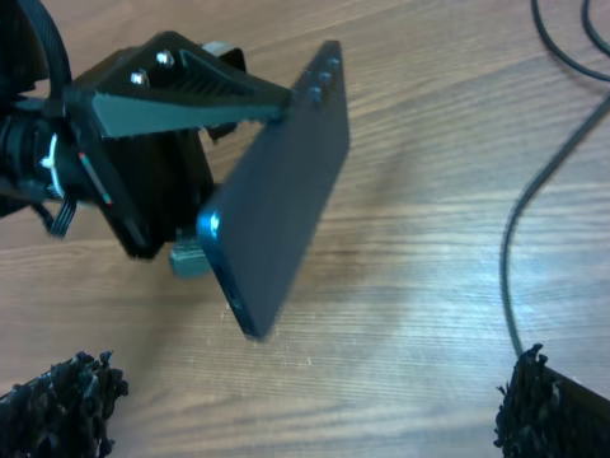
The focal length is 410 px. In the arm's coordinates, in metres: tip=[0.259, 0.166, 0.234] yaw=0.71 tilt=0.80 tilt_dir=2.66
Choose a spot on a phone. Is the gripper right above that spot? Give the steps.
Phone: at (259, 215)
Where the gripper would land: (426, 362)
Gap right in the picture ≈ -0.038 m
Gap up in the picture ≈ 0.057 m
Picture right, in the arm's axes = (cos(yaw), sin(yaw)) = (cos(0.71), sin(0.71)) = (0.758, 0.652)
Picture up, in the arm's axes = (-sin(yaw), cos(yaw)) = (-0.652, 0.758)
Move = gap right × picture right + gap up × picture up = -0.038 × (0.758, 0.652) + 0.057 × (-0.652, 0.758) = (-0.066, 0.018) m
New position = tip + move = (0.259, 0.166) + (-0.066, 0.018) = (0.193, 0.184) m
Distance to move = √((-0.066)² + 0.018²) = 0.068 m
Lined up (within 0.02 m)? 0.068 ≥ 0.02, so no
